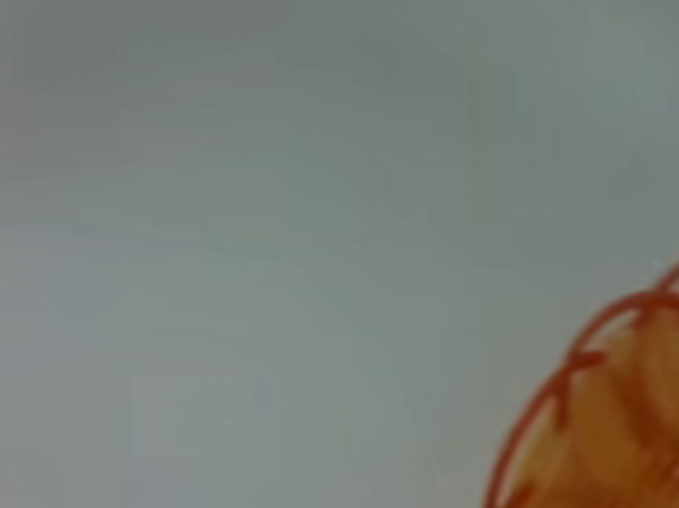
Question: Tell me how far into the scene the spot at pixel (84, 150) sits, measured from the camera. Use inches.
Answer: 14.2 inches

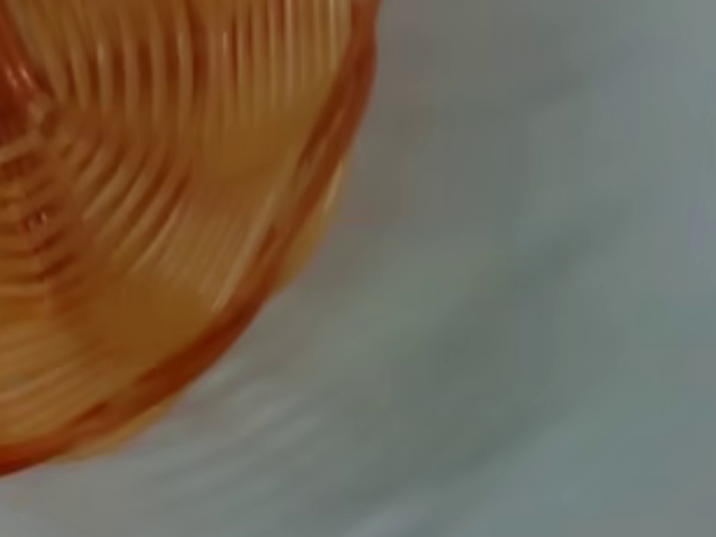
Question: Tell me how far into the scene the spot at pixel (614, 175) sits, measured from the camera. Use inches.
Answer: 8.8 inches

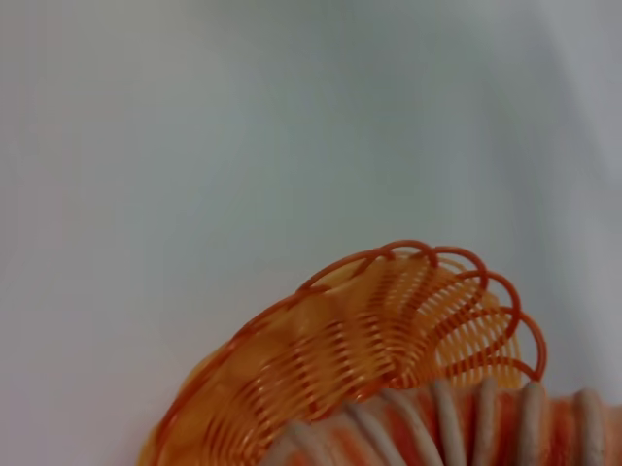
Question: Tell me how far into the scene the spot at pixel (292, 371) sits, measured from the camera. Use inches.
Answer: 9.4 inches

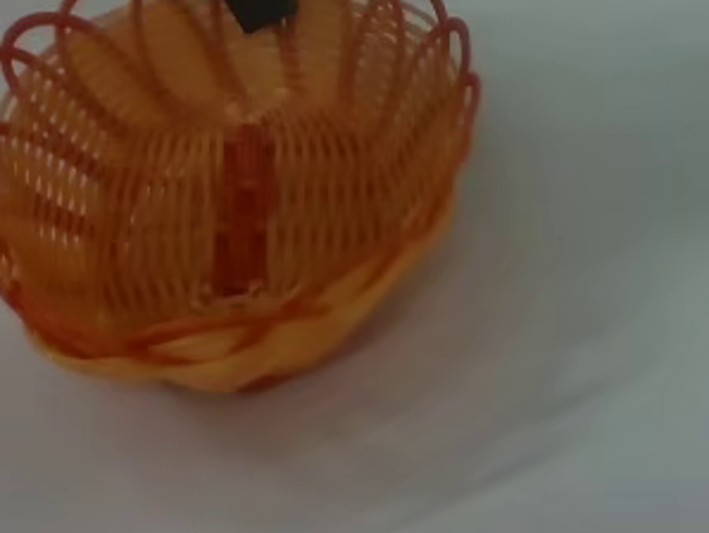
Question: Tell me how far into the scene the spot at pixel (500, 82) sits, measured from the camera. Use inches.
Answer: 20.2 inches

